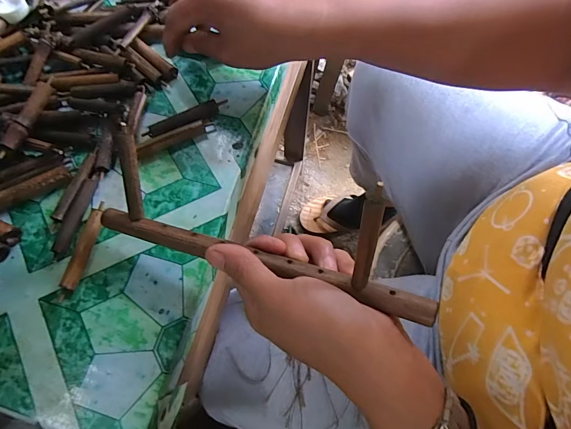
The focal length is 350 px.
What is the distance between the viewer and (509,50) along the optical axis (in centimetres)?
26.7

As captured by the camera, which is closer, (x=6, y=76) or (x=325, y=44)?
(x=325, y=44)

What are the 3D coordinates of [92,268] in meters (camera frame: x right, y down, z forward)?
(-0.150, 0.042, 0.271)

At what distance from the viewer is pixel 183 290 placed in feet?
0.870

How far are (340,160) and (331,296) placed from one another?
820 millimetres

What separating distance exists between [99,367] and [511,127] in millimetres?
444

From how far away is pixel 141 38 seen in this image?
0.345 meters

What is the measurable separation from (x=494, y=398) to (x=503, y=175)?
0.217 meters

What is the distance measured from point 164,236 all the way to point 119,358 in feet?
0.304

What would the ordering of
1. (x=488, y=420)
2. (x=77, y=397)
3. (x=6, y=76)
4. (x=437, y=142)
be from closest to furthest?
(x=77, y=397) < (x=488, y=420) < (x=6, y=76) < (x=437, y=142)

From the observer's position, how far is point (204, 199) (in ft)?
0.955

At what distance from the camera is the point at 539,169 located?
1.183ft

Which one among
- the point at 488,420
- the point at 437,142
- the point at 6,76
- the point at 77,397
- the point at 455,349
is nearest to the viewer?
the point at 77,397

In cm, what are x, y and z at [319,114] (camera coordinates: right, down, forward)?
(9.6, -28.8, 101.2)

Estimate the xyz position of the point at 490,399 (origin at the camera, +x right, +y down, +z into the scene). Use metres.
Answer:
(0.149, 0.135, 0.264)

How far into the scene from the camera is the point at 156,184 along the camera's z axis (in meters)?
0.297

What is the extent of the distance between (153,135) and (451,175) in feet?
1.036

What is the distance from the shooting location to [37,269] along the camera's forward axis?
270 mm

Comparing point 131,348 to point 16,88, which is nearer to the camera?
point 131,348

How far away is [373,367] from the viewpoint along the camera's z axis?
0.602 ft

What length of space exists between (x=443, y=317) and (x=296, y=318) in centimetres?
18.5

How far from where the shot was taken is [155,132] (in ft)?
1.005

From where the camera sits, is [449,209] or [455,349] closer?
[455,349]
